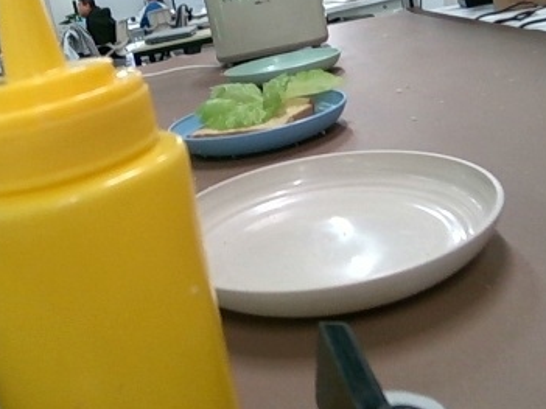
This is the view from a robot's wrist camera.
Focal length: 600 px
Distance and direction, both horizontal and vertical, from the gripper's aim to the yellow squeeze bottle? A rough figure will do. Use a full sentence.
To aim the arm at the yellow squeeze bottle, jog it 0 in left and 2 in up.

Euclidean distance, fingertips → the plate at <330, 234>? A rough figure will do. Use a full sentence.
The separation between the fingertips and the plate at <330, 234> measures 9 in.

Find the distance between the yellow squeeze bottle and the camera. A rough figure will do. Use a full sentence.
The camera is separated from the yellow squeeze bottle by 4 in.

